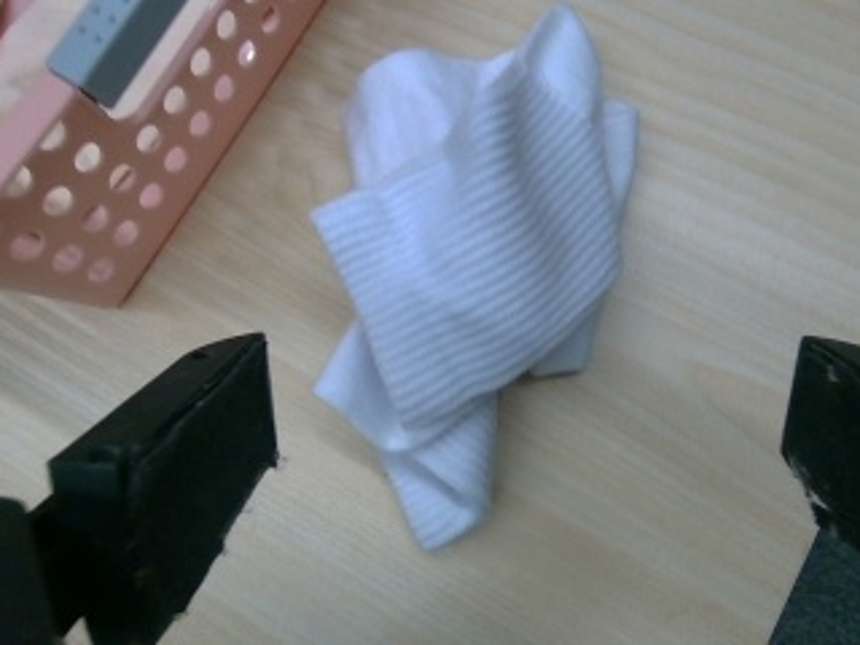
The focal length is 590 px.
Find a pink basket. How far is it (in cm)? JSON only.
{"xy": [49, 221], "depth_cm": 16.4}
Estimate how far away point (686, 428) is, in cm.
19.4
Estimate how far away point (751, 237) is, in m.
0.203
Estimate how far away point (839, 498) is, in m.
0.081
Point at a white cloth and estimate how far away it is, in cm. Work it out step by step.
Position in the image: (468, 235)
Edges: (316, 221), (598, 310)
Size in the image = sqrt((598 - 316)^2 + (310 - 221)^2) = 296 px
True size ≈ 8.9 cm
Depth = focal length * true size / size in the image = 590 * 8.9 / 296 = 17.7 cm
